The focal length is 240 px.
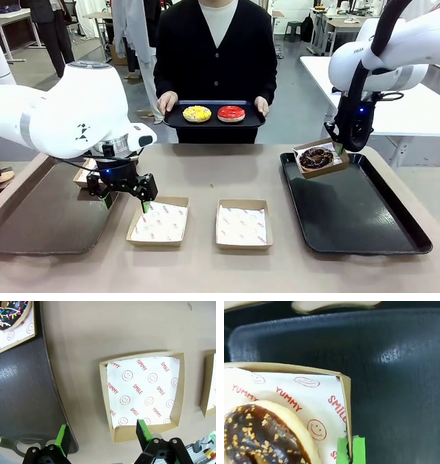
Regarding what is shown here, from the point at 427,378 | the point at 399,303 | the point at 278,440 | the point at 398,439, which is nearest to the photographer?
the point at 278,440

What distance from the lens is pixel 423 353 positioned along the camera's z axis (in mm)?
229

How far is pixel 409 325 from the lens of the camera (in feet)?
0.728

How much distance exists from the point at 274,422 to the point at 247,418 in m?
0.023

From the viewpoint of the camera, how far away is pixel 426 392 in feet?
0.789

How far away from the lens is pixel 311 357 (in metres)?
0.241

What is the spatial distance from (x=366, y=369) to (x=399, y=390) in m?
0.042

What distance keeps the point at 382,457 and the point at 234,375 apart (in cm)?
19.5

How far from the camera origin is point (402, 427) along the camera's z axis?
0.255 m

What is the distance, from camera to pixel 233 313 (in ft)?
0.703

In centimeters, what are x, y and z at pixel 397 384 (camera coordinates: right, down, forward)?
(6.8, 0.2, 24.1)

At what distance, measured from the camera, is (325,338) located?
23.4 cm

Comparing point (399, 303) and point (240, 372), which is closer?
point (240, 372)

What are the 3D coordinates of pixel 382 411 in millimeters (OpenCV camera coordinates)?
(55, 31, 251)

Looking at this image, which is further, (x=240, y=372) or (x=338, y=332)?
(x=338, y=332)

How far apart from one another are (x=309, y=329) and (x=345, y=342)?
39mm

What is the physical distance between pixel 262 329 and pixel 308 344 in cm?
5.2

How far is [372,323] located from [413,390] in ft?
0.270

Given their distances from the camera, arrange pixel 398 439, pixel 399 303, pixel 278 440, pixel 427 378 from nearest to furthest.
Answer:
pixel 278 440, pixel 399 303, pixel 427 378, pixel 398 439

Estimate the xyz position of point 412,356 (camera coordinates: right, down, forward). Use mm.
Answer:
(82, -27, 231)

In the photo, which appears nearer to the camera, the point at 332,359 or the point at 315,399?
the point at 315,399

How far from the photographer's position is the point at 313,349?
0.782ft

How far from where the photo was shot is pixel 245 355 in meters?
0.247
